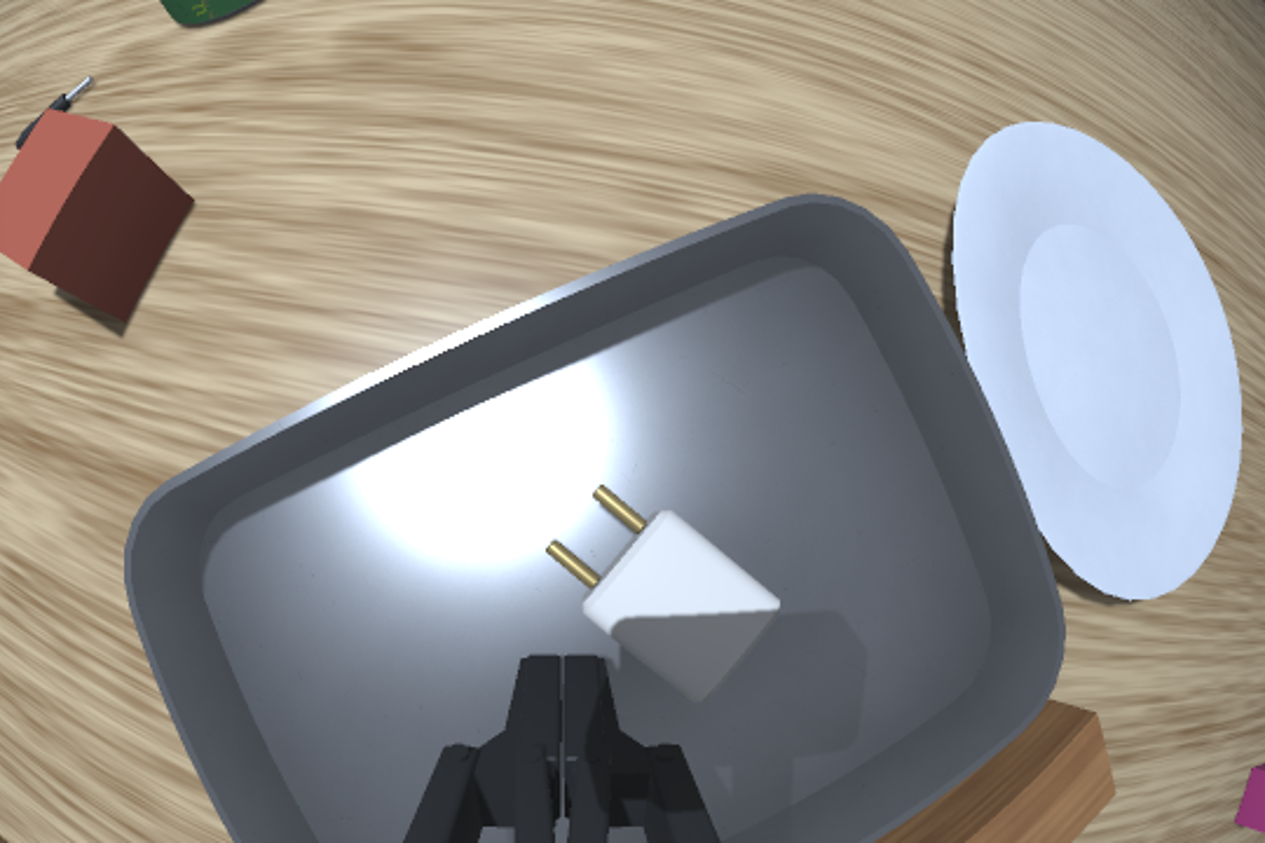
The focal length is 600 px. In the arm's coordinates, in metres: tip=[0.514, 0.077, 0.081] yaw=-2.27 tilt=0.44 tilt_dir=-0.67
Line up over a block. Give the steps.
Block: at (85, 211)
Spot straight below the gripper: (563, 677)
Gap right in the image ≈ -0.156 m
Gap up in the image ≈ 0.138 m
Image right, in the arm's axes = (cos(yaw), sin(yaw)) = (cos(-2.27), sin(-2.27)) = (-0.644, -0.765)
Image up, in the arm's axes = (-sin(yaw), cos(yaw)) = (0.765, -0.644)
Move = gap right · image right + gap up · image up = -0.156 · (-0.644, -0.765) + 0.138 · (0.765, -0.644) = (0.206, 0.030) m
New position = tip + move = (0.514, 0.077) + (0.206, 0.030) = (0.720, 0.107) m
Length of the move = √(0.206² + 0.030²) = 0.208 m
Lined up already (within 0.02 m)? 0.208 ≥ 0.02, so no
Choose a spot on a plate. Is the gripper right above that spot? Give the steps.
Plate: at (1099, 357)
Spot straight below the gripper: (563, 677)
Gap right in the image ≈ 0.216 m
Gap up in the image ≈ 0.096 m
Image right, in the arm's axes = (cos(yaw), sin(yaw)) = (cos(-2.27), sin(-2.27)) = (-0.644, -0.765)
Image up, in the arm's axes = (-sin(yaw), cos(yaw)) = (0.765, -0.644)
Move = gap right · image right + gap up · image up = 0.216 · (-0.644, -0.765) + 0.096 · (0.765, -0.644) = (-0.066, -0.227) m
New position = tip + move = (0.514, 0.077) + (-0.066, -0.227) = (0.448, -0.150) m
Length of the move = √((-0.066)² + (-0.227)²) = 0.236 m
Lined up (within 0.02 m)? 0.236 ≥ 0.02, so no
